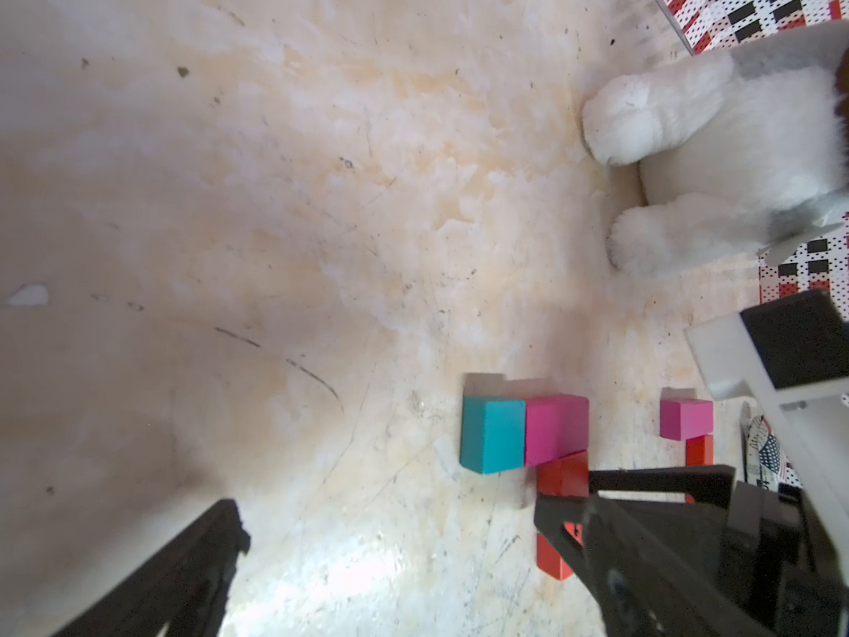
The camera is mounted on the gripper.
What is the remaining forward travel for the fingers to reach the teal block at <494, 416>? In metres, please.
About 0.062 metres, forward only.

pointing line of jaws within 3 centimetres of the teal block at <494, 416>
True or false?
false

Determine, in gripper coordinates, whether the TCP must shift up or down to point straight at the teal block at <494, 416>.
Move down.

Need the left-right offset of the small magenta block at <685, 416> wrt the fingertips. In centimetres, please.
Approximately 23.5 centimetres to the right.

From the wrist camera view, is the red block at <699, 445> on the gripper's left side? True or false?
false

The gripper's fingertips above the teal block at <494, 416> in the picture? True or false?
False.

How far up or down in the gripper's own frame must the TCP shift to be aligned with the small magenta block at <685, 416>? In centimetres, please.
Go 12.0 centimetres down.

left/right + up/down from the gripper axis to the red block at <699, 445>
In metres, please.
Move 0.273 metres to the right and 0.165 metres down.

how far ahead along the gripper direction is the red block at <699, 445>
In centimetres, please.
Something like 18.4 centimetres.

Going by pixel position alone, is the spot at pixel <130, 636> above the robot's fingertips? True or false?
False.

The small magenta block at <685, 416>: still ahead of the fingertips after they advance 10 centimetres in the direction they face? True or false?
true

